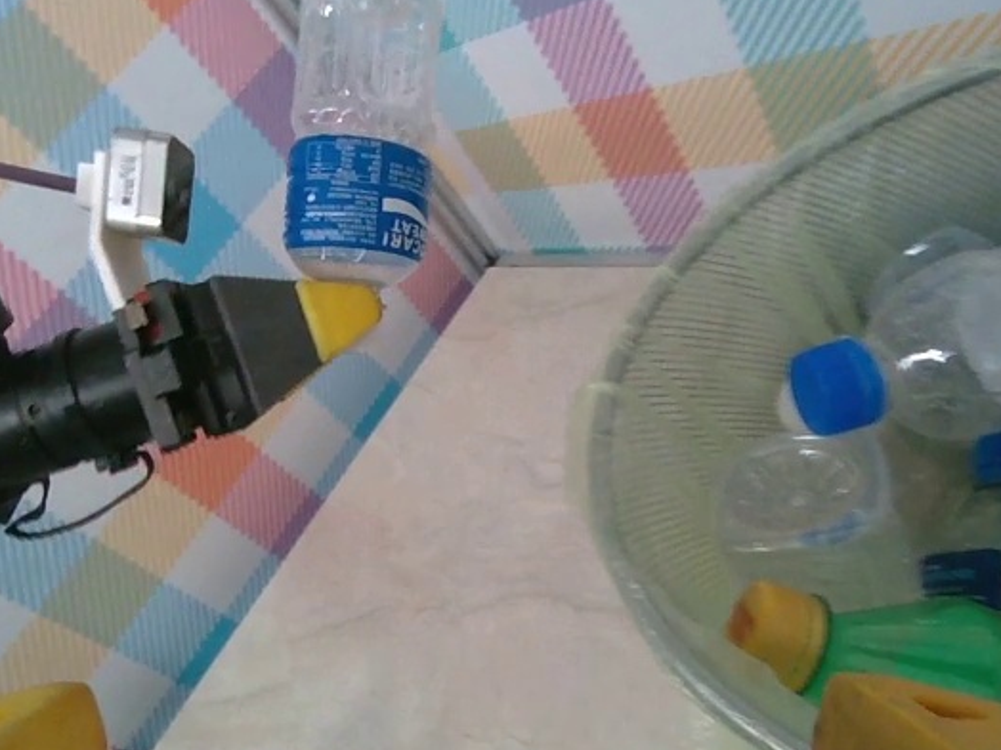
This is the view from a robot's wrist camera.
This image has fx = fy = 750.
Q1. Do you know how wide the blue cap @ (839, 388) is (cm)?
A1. 2.8

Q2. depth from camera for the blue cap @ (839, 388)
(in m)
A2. 0.241

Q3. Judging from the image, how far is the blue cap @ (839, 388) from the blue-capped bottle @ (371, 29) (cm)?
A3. 22.8

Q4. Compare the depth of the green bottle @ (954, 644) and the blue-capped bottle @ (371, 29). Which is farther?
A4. blue-capped bottle

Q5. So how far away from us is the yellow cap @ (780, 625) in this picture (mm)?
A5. 207

